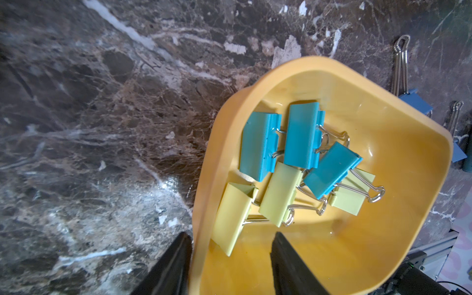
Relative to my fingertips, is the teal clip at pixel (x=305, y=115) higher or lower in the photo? higher
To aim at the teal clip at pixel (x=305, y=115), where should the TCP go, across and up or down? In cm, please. right 5.9cm, then up 4.9cm
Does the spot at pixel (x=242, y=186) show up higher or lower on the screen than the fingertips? higher
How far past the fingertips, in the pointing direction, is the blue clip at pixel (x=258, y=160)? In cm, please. roughly 4.9cm
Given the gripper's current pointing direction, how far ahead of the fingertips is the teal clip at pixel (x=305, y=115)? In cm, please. roughly 6.7cm
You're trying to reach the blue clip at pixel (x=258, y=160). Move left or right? right
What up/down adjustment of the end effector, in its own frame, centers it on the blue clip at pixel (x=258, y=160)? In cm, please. up 2.0cm
